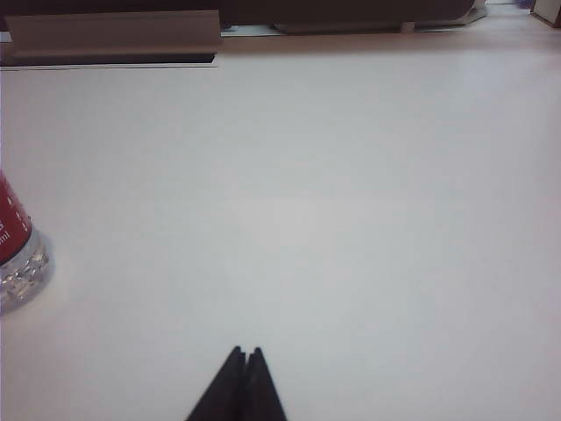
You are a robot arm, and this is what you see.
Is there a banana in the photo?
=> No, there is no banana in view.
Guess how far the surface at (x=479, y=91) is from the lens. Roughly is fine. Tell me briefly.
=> Maybe 49 centimeters.
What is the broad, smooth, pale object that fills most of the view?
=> A white tabletop
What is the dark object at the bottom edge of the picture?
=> The tip of a black gripper
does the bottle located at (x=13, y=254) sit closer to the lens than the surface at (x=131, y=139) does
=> yes
